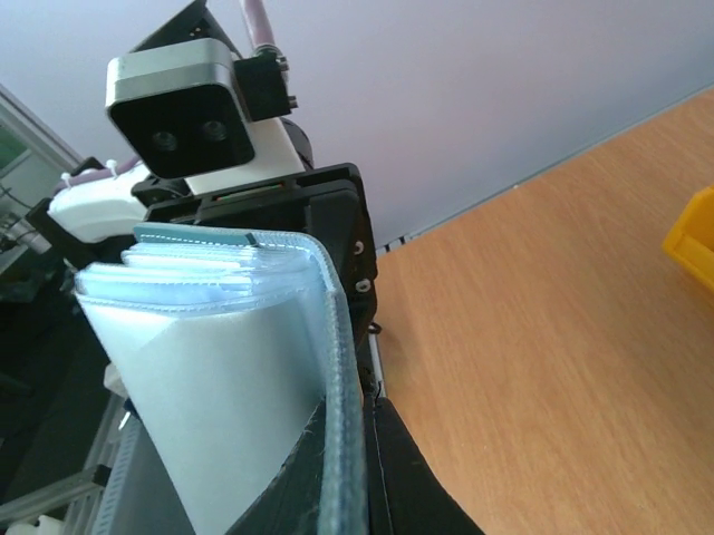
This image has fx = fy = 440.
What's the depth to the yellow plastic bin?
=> About 43 cm
